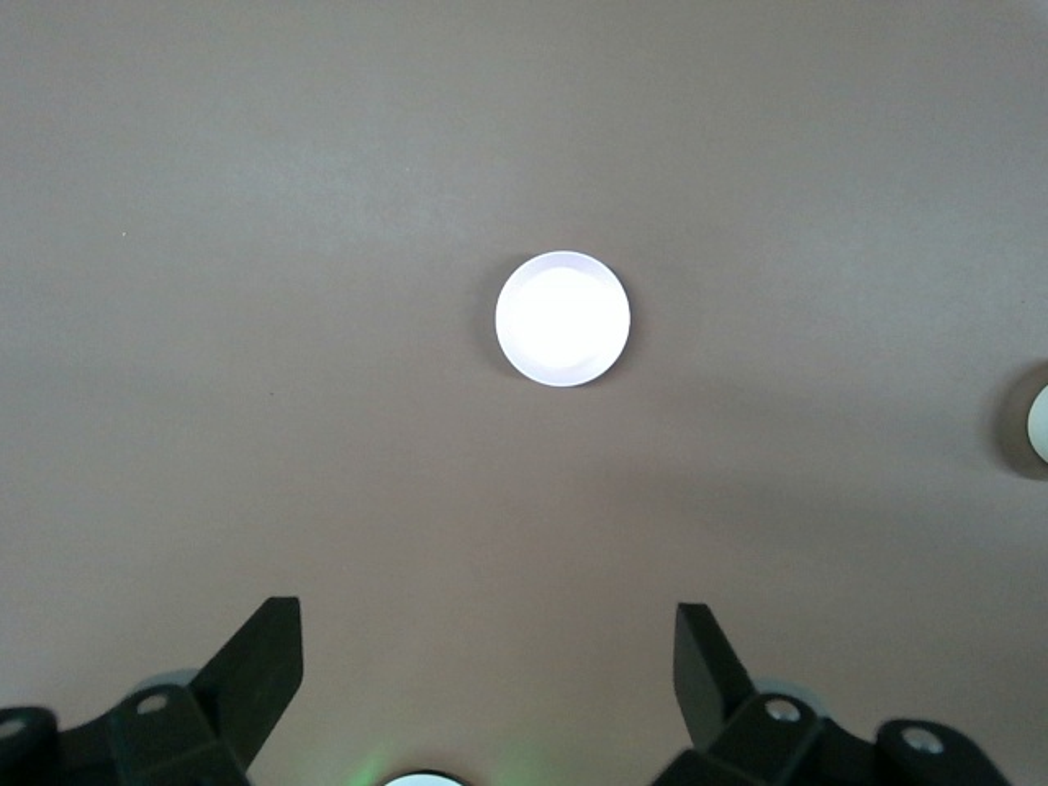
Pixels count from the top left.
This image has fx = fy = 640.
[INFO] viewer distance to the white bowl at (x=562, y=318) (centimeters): 60.1
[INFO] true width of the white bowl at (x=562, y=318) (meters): 0.125
